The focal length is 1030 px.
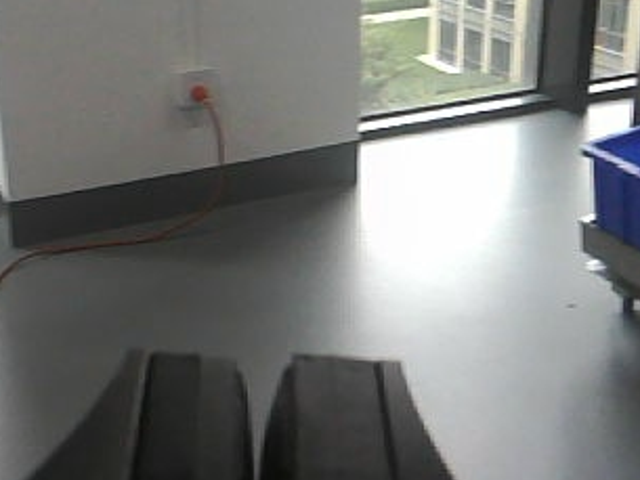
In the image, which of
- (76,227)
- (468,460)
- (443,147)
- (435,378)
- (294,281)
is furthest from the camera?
(443,147)

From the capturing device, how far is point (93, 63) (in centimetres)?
240.4

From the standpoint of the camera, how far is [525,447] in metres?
1.670

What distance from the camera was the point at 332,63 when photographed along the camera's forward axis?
2.663 meters

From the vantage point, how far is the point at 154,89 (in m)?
2.487

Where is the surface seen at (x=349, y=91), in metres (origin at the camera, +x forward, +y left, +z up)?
(2.705, -0.076, 0.390)

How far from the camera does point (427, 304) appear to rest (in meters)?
2.111

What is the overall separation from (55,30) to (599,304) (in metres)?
1.328

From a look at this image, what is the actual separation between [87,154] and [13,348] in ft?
2.069

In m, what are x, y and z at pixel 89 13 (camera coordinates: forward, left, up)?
(2.361, 0.537, 0.529)

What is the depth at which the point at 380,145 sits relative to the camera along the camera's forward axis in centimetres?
302.4

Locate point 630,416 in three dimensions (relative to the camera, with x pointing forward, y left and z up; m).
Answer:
(1.739, -0.496, -0.283)

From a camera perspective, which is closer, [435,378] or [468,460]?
[468,460]

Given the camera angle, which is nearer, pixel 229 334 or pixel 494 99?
pixel 229 334

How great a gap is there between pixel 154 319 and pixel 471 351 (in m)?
0.633

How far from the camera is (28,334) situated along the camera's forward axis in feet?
6.744

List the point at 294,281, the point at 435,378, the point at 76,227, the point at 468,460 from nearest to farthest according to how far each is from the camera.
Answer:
the point at 468,460, the point at 435,378, the point at 294,281, the point at 76,227

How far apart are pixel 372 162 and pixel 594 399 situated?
1.245 meters

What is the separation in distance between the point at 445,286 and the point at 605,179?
0.461 meters

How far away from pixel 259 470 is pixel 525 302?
6.728 ft

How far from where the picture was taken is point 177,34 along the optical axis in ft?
8.093

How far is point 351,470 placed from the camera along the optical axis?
0.302ft

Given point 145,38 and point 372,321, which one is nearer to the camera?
point 372,321
